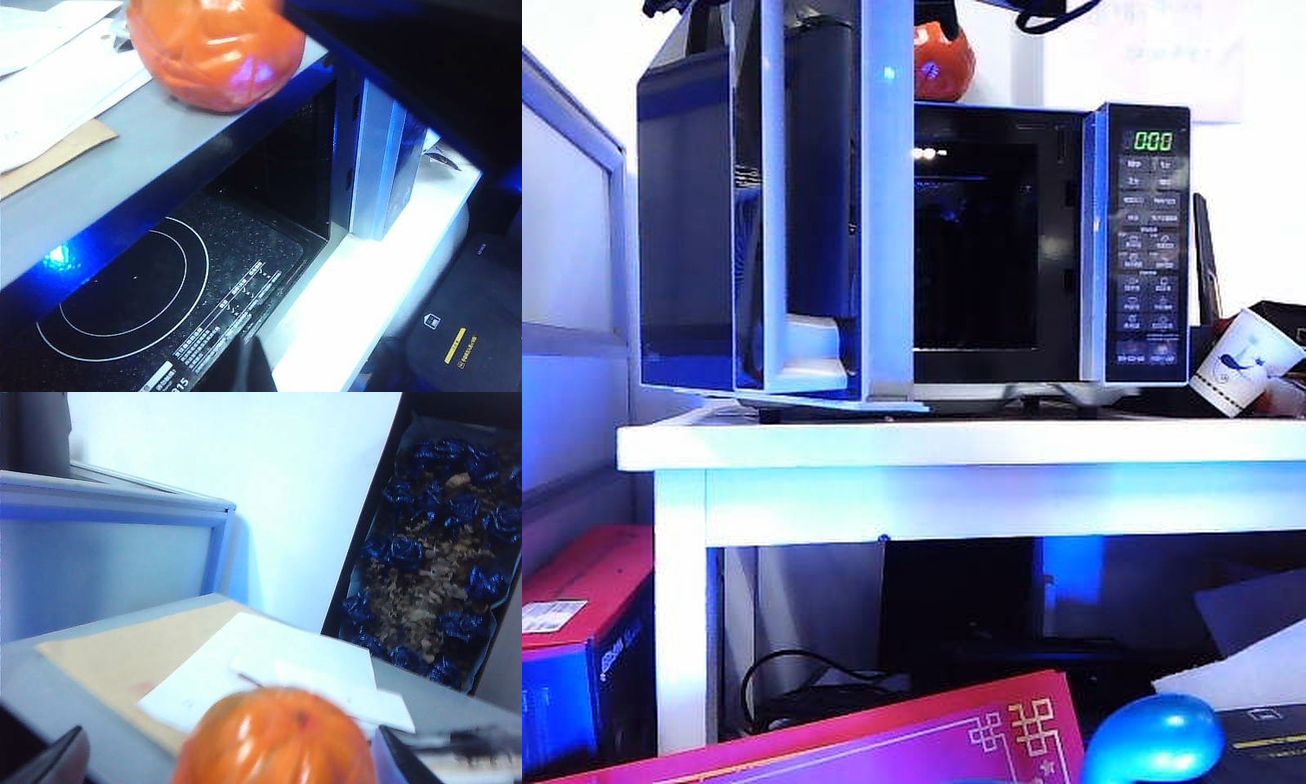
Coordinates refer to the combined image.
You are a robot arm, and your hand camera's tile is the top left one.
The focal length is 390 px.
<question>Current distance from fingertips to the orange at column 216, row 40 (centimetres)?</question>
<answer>11.0</answer>
